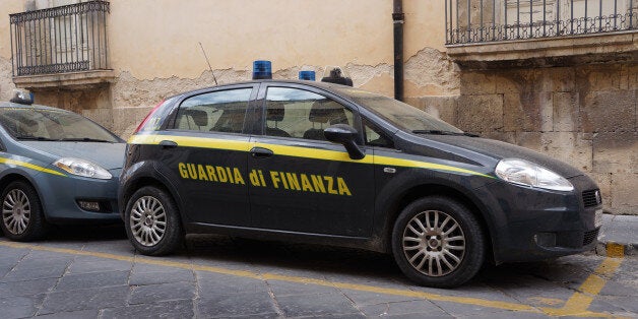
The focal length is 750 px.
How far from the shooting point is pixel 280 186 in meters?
5.95

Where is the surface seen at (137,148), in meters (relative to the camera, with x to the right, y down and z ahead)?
(-1.63, -0.10, 6.79)

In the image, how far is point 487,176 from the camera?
5250 millimetres

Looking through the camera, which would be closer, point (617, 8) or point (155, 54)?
point (617, 8)

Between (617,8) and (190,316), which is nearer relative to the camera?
(190,316)

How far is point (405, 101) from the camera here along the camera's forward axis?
10.2 metres

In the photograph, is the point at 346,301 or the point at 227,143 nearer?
the point at 346,301

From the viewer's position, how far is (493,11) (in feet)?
30.3

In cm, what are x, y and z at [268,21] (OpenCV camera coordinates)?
(-75, -206, 1127)

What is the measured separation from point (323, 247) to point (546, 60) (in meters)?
3.73

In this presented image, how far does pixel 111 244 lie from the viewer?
7.43 m

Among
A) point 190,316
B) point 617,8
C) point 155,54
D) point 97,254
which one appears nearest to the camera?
point 190,316

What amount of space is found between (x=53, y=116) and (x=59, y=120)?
111 mm

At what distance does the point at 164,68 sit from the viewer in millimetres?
12266

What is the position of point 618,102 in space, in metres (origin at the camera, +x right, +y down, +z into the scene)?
(3.44, -0.66, 8.67)

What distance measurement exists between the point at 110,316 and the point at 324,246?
2.81 m

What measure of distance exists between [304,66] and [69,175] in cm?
447

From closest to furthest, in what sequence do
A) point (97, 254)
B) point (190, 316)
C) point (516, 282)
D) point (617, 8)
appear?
point (190, 316)
point (516, 282)
point (97, 254)
point (617, 8)

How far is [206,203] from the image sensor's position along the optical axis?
20.7 feet

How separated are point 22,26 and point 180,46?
347 centimetres

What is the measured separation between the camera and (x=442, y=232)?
532cm

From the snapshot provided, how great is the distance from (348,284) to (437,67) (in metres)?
5.04

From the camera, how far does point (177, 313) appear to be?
4.71 meters
